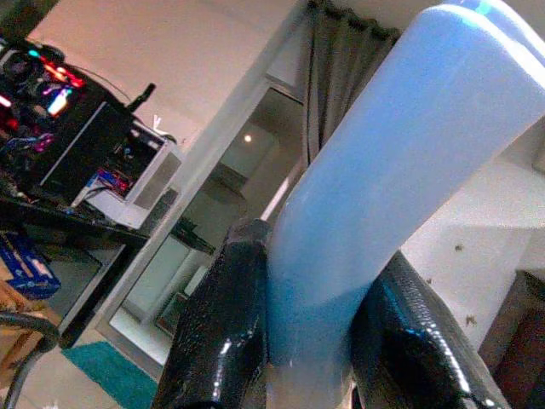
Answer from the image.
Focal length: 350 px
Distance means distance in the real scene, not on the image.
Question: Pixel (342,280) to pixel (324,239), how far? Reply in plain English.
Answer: The distance from pixel (342,280) to pixel (324,239) is 0.9 centimetres.

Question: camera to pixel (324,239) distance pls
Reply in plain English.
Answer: From the viewpoint of this photo, pixel (324,239) is 6.2 centimetres away.

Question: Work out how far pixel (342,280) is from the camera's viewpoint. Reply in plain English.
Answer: Along the camera's viewing axis, pixel (342,280) is 6.4 centimetres out.

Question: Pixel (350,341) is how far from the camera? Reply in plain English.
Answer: The distance between the camera and pixel (350,341) comes out to 7.2 centimetres.

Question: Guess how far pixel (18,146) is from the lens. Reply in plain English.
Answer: From where the picture was taken, pixel (18,146) is about 103.5 centimetres away.

